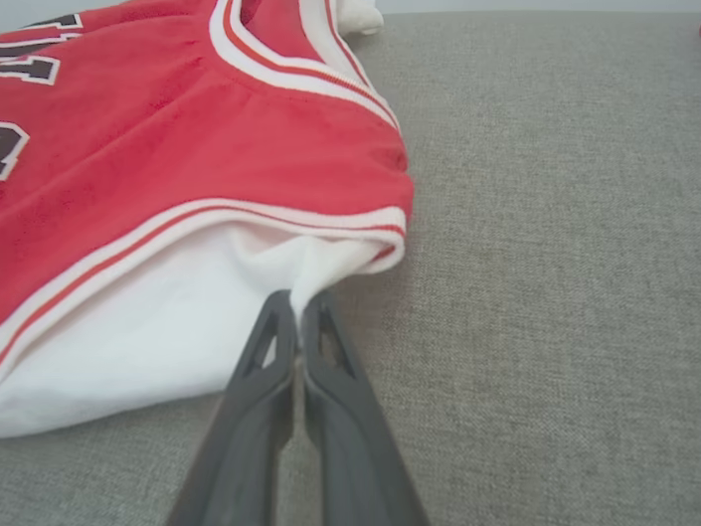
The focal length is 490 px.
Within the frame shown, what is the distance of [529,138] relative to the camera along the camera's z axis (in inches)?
8.68

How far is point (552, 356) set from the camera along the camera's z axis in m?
0.147

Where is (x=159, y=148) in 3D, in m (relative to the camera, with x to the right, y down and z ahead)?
(-0.070, -0.042, 0.178)

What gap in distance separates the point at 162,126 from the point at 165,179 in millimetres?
25

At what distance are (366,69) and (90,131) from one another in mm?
160

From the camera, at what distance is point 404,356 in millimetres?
151

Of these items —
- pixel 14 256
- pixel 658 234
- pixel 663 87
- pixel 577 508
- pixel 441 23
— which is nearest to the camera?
pixel 577 508

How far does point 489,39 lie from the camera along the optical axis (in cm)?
30.8

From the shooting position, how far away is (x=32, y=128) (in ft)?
0.596

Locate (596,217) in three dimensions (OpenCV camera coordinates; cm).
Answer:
(8.9, -1.6, 18.4)

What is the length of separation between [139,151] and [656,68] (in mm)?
256

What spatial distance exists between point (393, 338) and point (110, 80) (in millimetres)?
158

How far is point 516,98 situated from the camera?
247 mm

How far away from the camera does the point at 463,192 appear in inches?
7.80

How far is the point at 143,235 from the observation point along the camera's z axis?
142 millimetres

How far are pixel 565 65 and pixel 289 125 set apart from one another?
0.575 ft

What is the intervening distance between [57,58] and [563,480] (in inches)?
9.58

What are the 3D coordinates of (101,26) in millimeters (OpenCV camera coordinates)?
(-122, -116, 236)

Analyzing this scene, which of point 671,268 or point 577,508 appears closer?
point 577,508

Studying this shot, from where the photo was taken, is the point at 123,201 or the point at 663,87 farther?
the point at 663,87

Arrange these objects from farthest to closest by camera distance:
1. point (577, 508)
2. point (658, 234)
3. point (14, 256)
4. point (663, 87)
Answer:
point (663, 87), point (658, 234), point (14, 256), point (577, 508)

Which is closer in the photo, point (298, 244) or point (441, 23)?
point (298, 244)

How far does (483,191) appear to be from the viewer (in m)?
0.198
